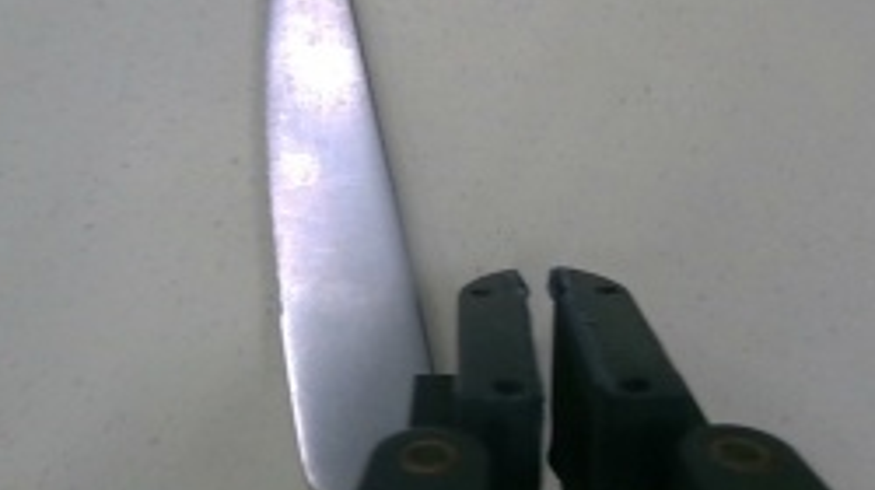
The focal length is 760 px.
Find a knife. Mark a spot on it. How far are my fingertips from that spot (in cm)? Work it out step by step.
Where the fingertips would meet: at (541, 330), depth ≈ 11.4 cm
Knife: at (348, 299), depth ≈ 10.4 cm
Forward = object depth − fingertip depth = 10.4 − 11.4 = -1.0 cm
Right of the fingertips ≈ -2.7 cm
Down from the fingertips ≈ -0.5 cm
Total distance = √(forward² + right² + down²) = √((-1.0)² + (-2.7)² + (-0.5)²) = 2.9 cm
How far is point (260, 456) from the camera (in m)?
0.113
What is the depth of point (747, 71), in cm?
13.3
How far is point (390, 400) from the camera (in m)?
0.100
